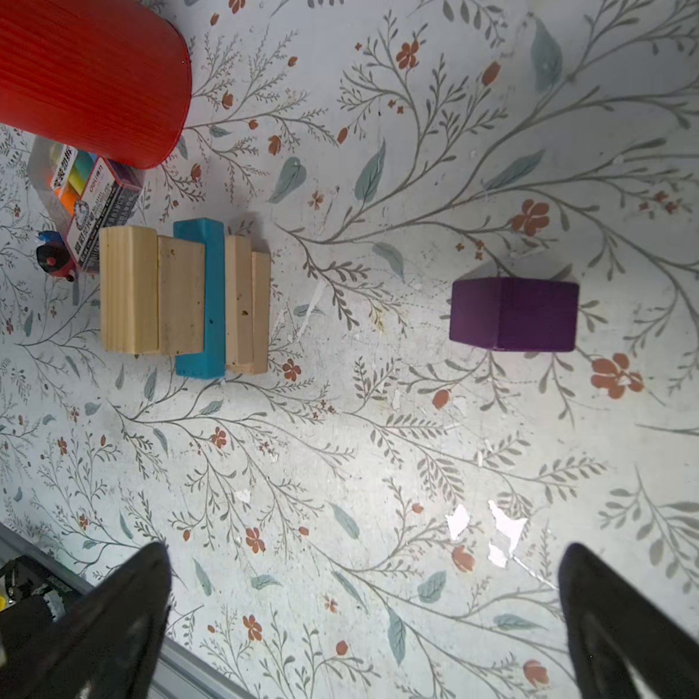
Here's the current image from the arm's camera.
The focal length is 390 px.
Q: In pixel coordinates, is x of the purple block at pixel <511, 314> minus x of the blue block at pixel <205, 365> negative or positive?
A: Positive
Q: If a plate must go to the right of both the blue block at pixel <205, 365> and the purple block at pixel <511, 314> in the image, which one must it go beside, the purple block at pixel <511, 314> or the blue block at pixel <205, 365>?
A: The purple block
